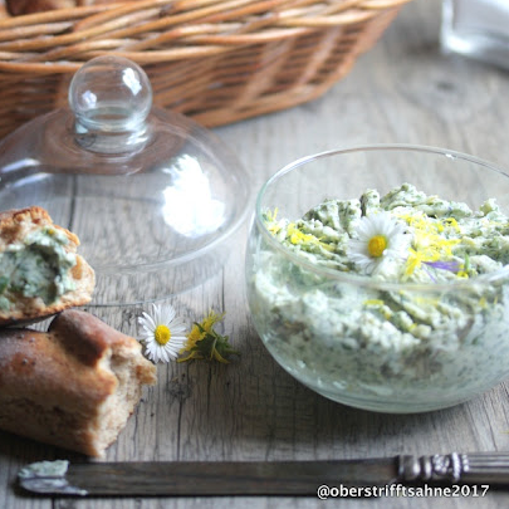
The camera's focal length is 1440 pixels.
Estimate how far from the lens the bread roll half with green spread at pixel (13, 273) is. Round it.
51 cm
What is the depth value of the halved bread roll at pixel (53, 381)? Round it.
49 cm
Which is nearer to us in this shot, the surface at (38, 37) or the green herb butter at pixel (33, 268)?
the green herb butter at pixel (33, 268)
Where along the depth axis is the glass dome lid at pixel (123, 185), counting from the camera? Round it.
58 cm
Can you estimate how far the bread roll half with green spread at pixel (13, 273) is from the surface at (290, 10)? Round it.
20 cm
